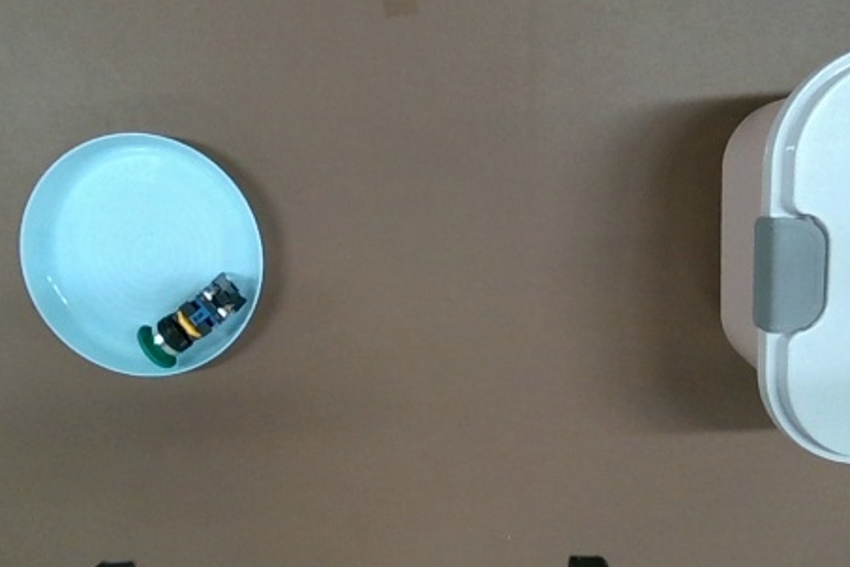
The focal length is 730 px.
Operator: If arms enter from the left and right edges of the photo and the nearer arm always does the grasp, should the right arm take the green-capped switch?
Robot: no
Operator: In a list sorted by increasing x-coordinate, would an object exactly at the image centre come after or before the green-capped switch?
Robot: after
